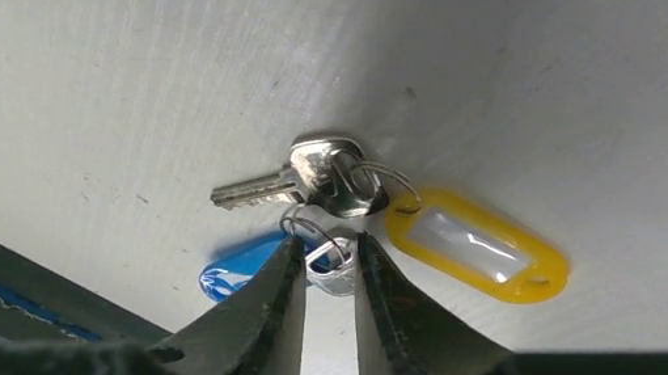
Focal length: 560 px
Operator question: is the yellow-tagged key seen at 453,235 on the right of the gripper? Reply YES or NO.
YES
